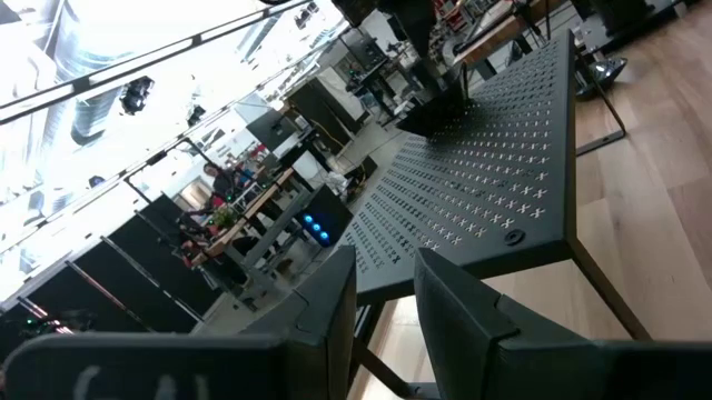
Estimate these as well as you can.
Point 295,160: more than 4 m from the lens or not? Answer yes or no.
no
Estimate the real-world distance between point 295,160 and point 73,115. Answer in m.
approximately 1.70 m
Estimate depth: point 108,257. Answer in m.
approximately 3.34 m
